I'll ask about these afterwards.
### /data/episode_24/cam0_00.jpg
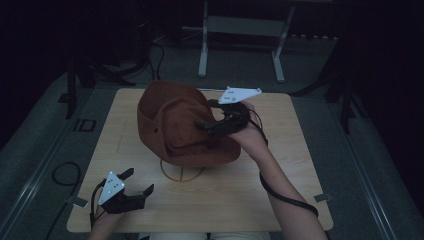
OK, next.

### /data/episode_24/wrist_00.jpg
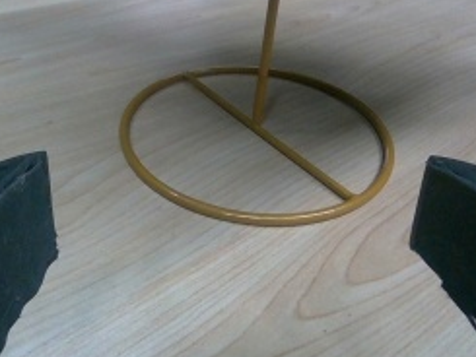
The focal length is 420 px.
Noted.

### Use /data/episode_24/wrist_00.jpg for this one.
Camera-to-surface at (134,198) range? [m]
0.205

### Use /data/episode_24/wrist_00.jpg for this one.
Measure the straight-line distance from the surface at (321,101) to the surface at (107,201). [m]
0.167

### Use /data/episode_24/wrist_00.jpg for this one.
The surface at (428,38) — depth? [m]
0.408

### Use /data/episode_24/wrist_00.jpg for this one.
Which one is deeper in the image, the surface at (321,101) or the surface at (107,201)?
surface at (321,101)

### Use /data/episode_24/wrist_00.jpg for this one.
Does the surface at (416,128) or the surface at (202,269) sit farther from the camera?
surface at (416,128)

